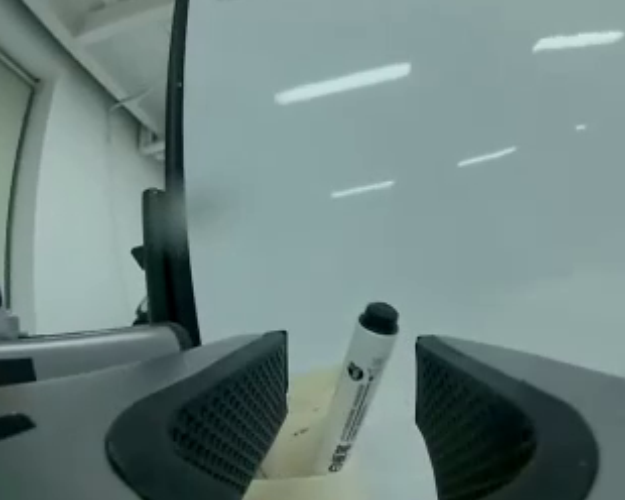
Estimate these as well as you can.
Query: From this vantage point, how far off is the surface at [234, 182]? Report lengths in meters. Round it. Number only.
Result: 0.26
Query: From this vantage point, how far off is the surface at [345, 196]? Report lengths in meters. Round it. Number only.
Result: 0.24
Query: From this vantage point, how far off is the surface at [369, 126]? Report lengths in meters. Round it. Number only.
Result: 0.24
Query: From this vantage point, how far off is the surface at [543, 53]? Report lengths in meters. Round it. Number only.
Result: 0.22
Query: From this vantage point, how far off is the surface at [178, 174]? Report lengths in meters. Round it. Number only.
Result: 0.26
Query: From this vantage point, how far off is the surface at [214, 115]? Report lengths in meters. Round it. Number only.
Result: 0.26
